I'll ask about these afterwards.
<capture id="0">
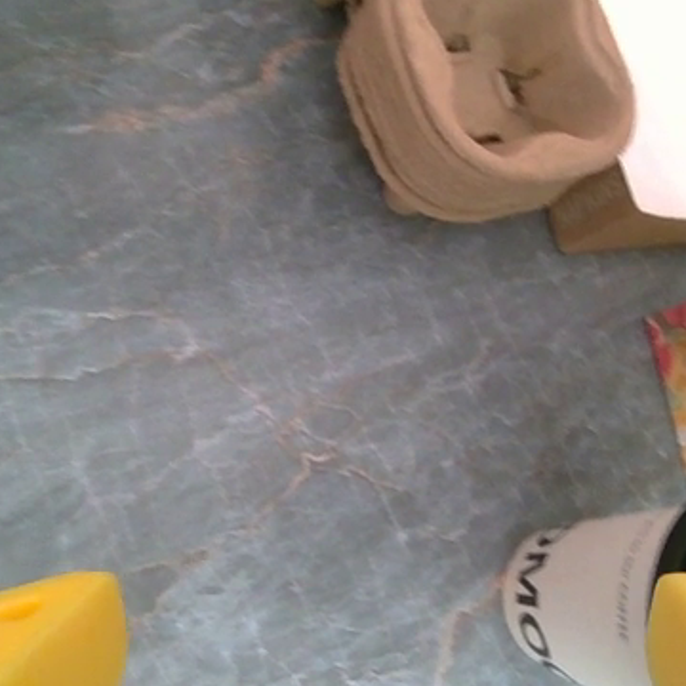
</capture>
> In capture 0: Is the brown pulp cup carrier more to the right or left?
Right
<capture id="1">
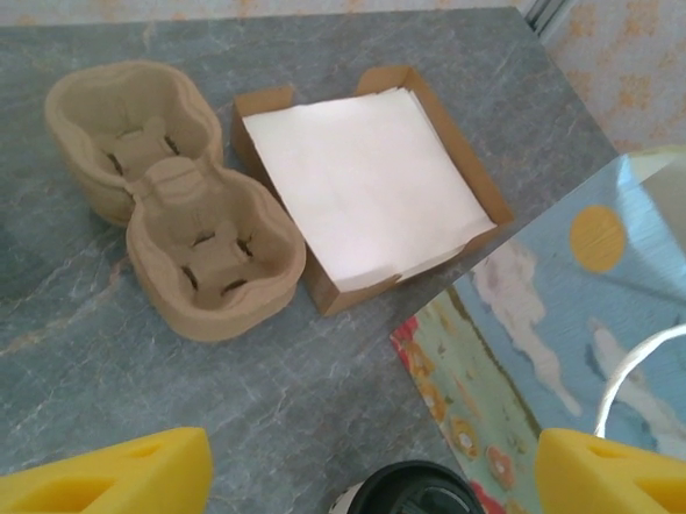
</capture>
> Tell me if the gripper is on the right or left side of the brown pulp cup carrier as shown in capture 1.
Right
